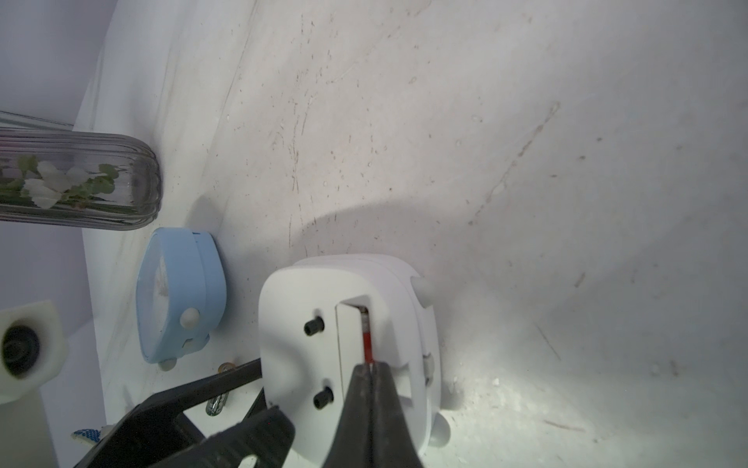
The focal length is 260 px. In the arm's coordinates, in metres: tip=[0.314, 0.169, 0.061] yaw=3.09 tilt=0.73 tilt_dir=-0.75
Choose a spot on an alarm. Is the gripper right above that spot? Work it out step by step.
Alarm: pixel (299, 309)
Where the gripper would land: (422, 334)
Error right in the image ≈ -0.044 m
Error up in the image ≈ 0.015 m
Image right, in the arm's axes = (cos(yaw), sin(yaw)) = (cos(3.09), sin(3.09)) = (-0.999, 0.052)
Image up, in the arm's axes = (-sin(yaw), cos(yaw)) = (-0.052, -0.999)
Move = error right × image right + error up × image up = -0.044 × (-0.999, 0.052) + 0.015 × (-0.052, -0.999) = (0.043, -0.017) m
Target = tip + move = (0.314, 0.169) + (0.043, -0.017) = (0.357, 0.152) m
Length of the move = √(0.043² + (-0.017)²) = 0.046 m
Lined up (within 0.02 m)? 0.046 ≥ 0.02, so no
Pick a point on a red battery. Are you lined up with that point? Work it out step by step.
Red battery: pixel (367, 340)
Where the gripper would land: (422, 334)
Error right in the image ≈ -0.005 m
Error up in the image ≈ 0.011 m (measured parallel to the ground, though from here the point appears below the landing spot)
Image right, in the arm's axes = (cos(yaw), sin(yaw)) = (cos(3.09), sin(3.09)) = (-0.999, 0.052)
Image up, in the arm's axes = (-sin(yaw), cos(yaw)) = (-0.052, -0.999)
Move = error right × image right + error up × image up = -0.005 × (-0.999, 0.052) + 0.011 × (-0.052, -0.999) = (0.004, -0.011) m
Target = tip + move = (0.314, 0.169) + (0.004, -0.011) = (0.318, 0.158) m
Length of the move = √(0.004² + (-0.011)²) = 0.012 m
Lined up (within 0.02 m)? 0.012 < 0.02, so yes
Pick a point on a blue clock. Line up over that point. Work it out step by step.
Blue clock: pixel (178, 299)
Where the gripper would land: (422, 334)
Error right in the image ≈ -0.167 m
Error up in the image ≈ 0.000 m
Image right, in the arm's axes = (cos(yaw), sin(yaw)) = (cos(3.09), sin(3.09)) = (-0.999, 0.052)
Image up, in the arm's axes = (-sin(yaw), cos(yaw)) = (-0.052, -0.999)
Move = error right × image right + error up × image up = -0.167 × (-0.999, 0.052) + 0.000 × (-0.052, -0.999) = (0.167, -0.009) m
Target = tip + move = (0.314, 0.169) + (0.167, -0.009) = (0.481, 0.160) m
Length of the move = √(0.167² + (-0.009)²) = 0.167 m
Already lined up (within 0.02 m)? 0.167 ≥ 0.02, so no
